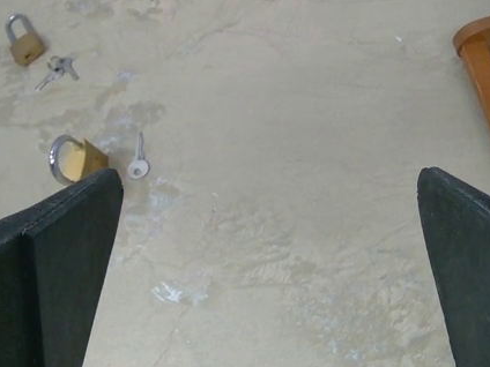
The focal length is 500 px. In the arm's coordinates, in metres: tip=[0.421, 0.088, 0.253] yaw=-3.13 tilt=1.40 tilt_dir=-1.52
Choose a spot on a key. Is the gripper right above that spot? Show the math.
Key: pixel (140, 165)
Going straight down, the gripper lands at: (345, 305)
Gap right in the picture ≈ -0.171 m
Gap up in the picture ≈ 0.121 m
Picture right, in the arm's axes = (cos(yaw), sin(yaw)) = (cos(-3.13), sin(-3.13)) = (-1.000, -0.012)
Picture up, in the arm's axes = (-sin(yaw), cos(yaw)) = (0.012, -1.000)
Move = gap right × picture right + gap up × picture up = -0.171 × (-1.000, -0.012) + 0.121 × (0.012, -1.000) = (0.172, -0.119) m
Target = tip + move = (0.421, 0.088) + (0.172, -0.119) = (0.593, -0.031) m
Distance to move = √(0.172² + (-0.119)²) = 0.209 m
Lined up (within 0.02 m)? 0.209 ≥ 0.02, so no
